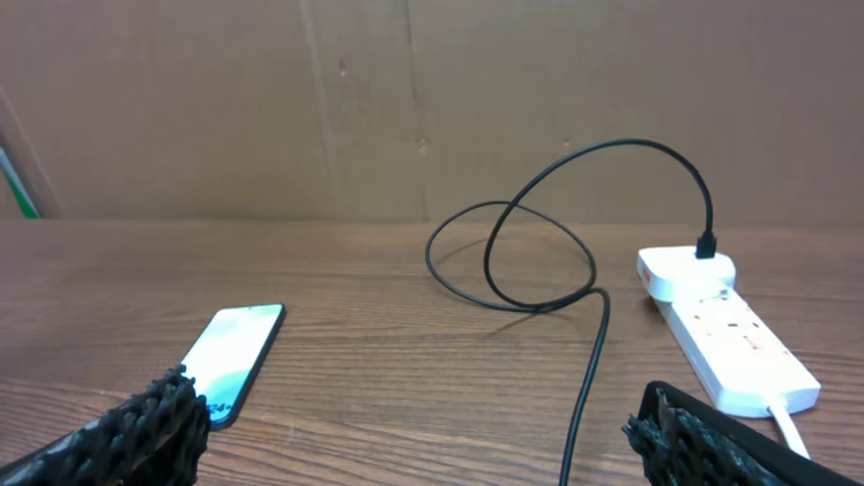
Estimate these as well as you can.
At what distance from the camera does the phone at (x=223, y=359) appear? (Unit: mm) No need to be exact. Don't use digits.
three hundred ninety-two millimetres

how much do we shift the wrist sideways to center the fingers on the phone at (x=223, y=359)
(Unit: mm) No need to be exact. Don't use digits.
one hundred eighty-five millimetres left

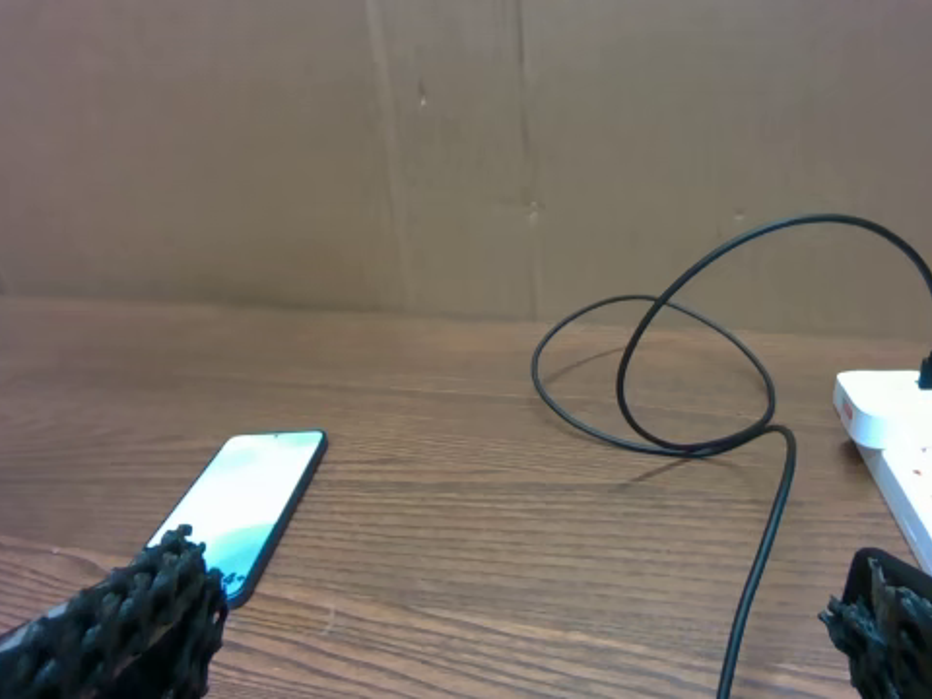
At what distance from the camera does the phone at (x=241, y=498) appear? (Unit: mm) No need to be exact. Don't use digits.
three hundred ninety-eight millimetres

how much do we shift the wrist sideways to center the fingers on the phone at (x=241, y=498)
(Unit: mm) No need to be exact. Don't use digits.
one hundred ninety-one millimetres left

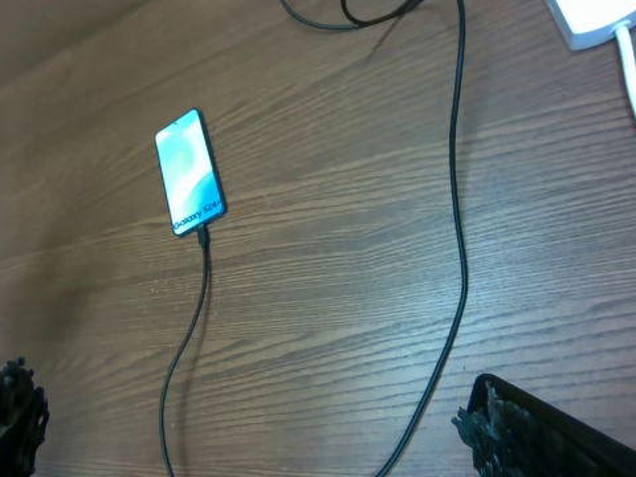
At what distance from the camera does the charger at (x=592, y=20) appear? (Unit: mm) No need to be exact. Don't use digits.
three hundred thirty-seven millimetres

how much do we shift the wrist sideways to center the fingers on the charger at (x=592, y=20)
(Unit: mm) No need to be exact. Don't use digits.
two hundred sixty millimetres right

